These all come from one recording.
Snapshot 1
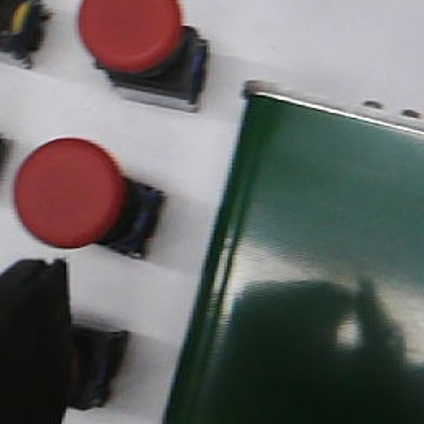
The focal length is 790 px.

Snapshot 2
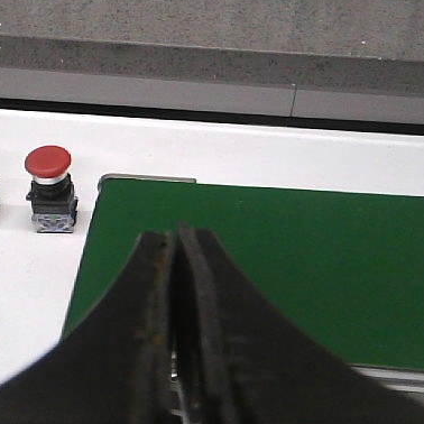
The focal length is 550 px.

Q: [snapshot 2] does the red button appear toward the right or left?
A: left
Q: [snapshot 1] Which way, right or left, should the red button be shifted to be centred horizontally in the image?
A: right
